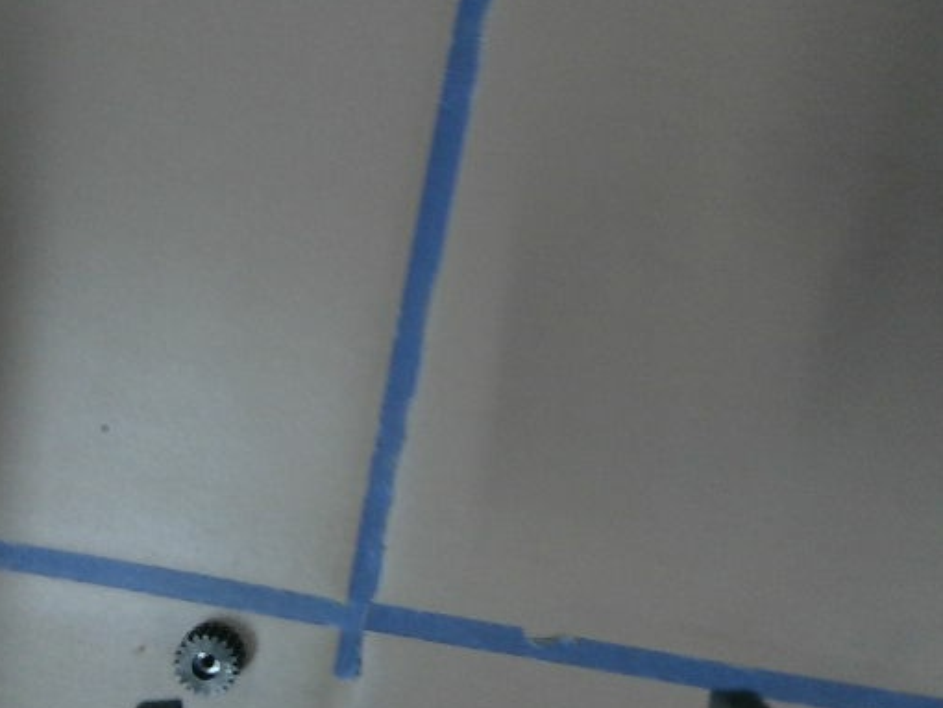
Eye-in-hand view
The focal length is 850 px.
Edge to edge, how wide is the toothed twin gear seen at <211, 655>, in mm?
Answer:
Around 20 mm across.
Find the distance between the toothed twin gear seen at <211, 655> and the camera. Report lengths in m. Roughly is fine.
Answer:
0.28 m.
